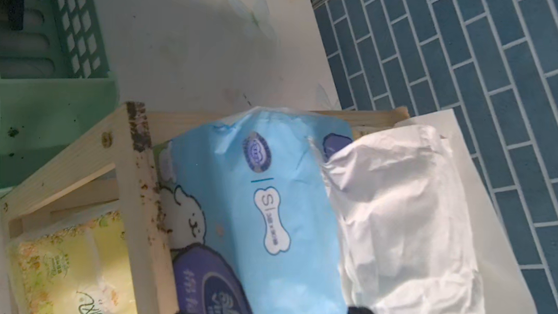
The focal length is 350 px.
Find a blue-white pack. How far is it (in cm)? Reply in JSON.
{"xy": [250, 217], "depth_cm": 12.5}
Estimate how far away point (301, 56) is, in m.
0.70
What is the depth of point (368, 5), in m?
0.74
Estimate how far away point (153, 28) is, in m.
0.45
